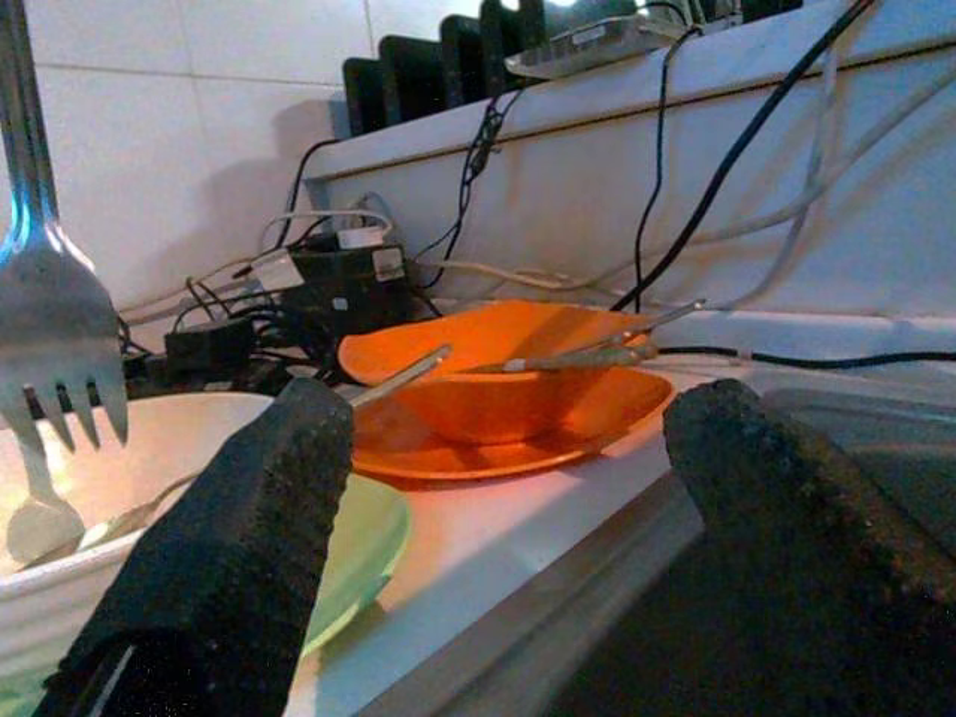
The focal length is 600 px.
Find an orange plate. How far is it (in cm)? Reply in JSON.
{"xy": [499, 332], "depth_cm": 44.8}
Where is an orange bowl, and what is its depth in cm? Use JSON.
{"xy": [486, 410], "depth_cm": 31.2}
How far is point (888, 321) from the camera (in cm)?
37.7
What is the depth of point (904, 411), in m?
0.328
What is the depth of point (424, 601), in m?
0.228
